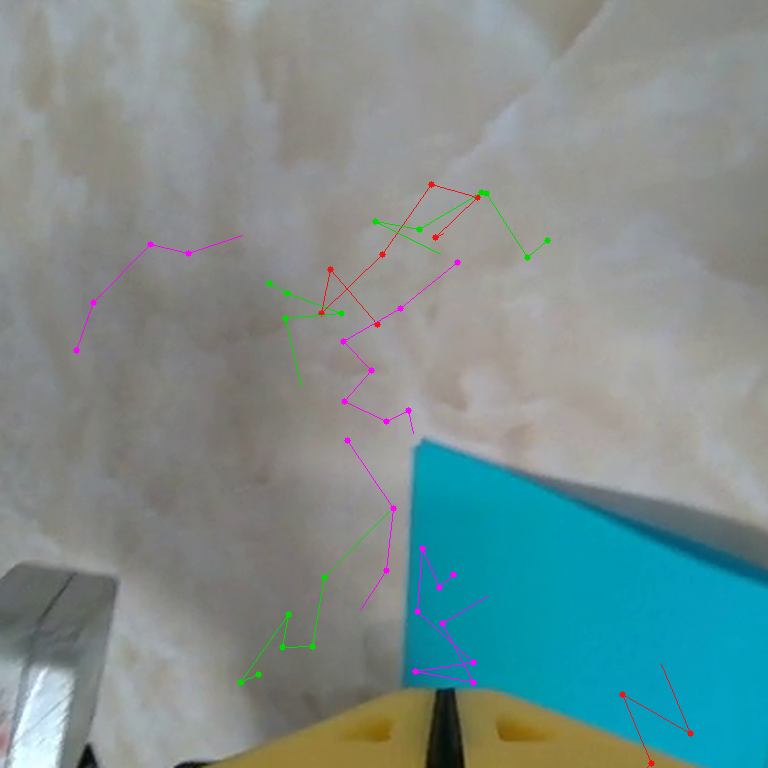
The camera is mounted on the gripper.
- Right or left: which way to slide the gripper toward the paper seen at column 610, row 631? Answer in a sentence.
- For alignment with the paper seen at column 610, row 631, the direction of travel is right.
